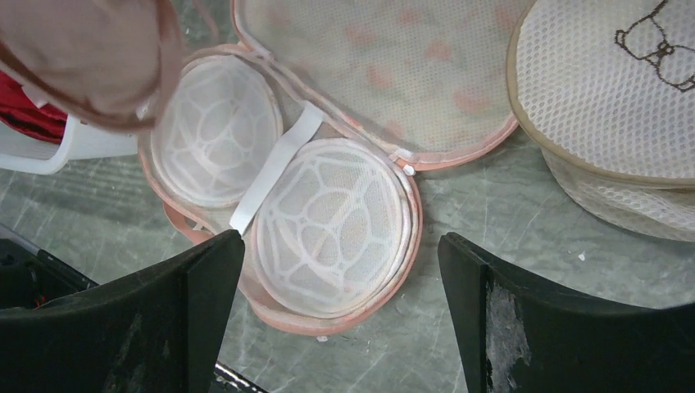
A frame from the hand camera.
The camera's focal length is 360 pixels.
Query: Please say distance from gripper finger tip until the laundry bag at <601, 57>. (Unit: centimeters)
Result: 20.5 cm
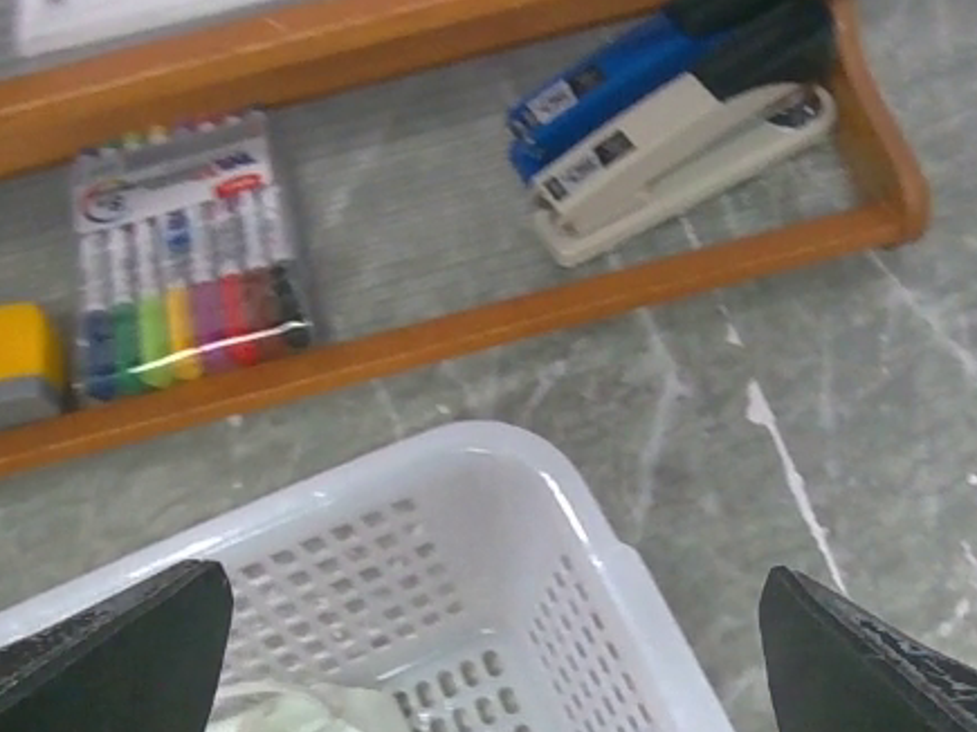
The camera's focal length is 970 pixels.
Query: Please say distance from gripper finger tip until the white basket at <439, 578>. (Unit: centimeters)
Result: 20.6 cm
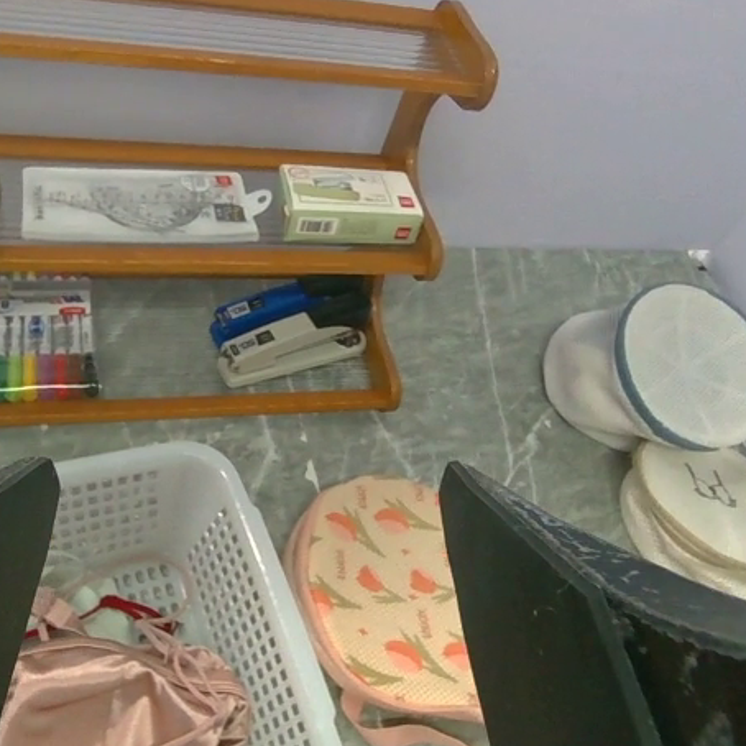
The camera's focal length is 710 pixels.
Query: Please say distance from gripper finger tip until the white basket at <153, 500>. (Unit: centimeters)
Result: 37.5 cm
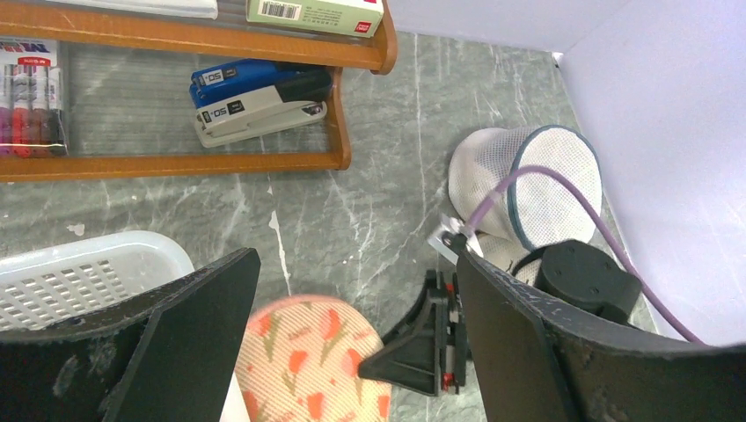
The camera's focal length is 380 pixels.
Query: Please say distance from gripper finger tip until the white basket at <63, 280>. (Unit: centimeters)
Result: 24.3 cm
